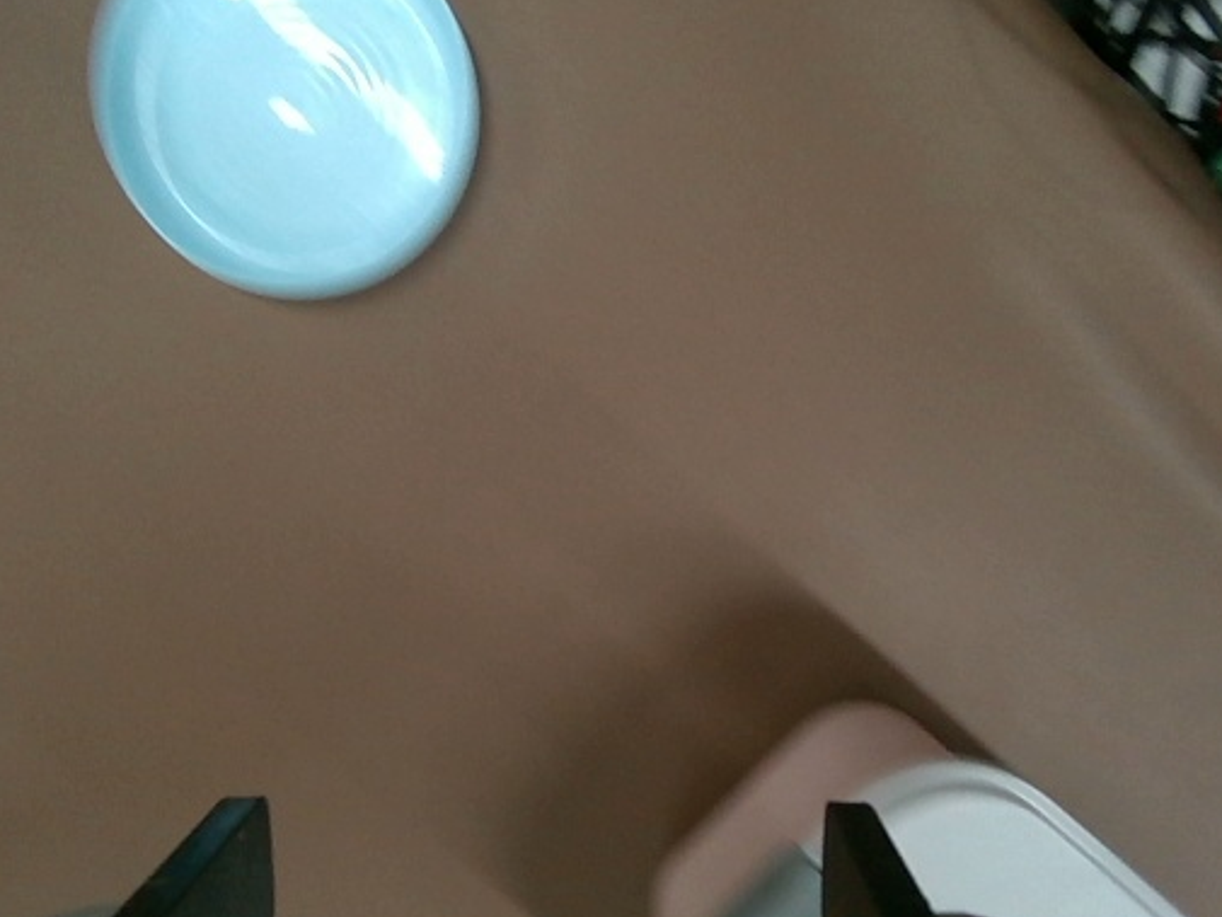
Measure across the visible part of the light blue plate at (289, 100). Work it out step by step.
Physical size ≈ 19.0 cm
Opposite edges: (93, 104), (477, 104)
Size in the image = 477 − 93 = 384 px
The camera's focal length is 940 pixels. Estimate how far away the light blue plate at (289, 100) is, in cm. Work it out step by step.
Distance from the camera = focal length × physical size ÷ size in the image = 940 × 19.0 ÷ 384 = 46.5 cm
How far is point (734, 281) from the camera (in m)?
0.502
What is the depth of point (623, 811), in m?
0.555
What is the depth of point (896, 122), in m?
0.491
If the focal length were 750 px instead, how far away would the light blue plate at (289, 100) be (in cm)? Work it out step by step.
Distance from the camera = focal length × physical size ÷ size in the image = 750 × 19.0 ÷ 384 = 37.1 cm
